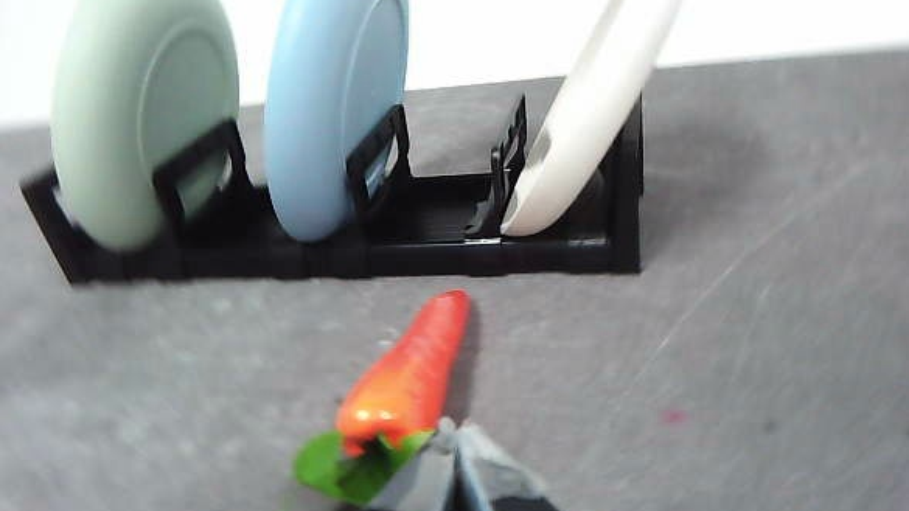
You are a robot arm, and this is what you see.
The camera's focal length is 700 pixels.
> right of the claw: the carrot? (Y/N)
N.
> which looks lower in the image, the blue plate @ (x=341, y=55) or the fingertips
The fingertips.
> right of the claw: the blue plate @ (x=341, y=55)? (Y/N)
N.
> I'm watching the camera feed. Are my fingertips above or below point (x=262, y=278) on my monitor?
Below.
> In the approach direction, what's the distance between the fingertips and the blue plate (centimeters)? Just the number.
27.3
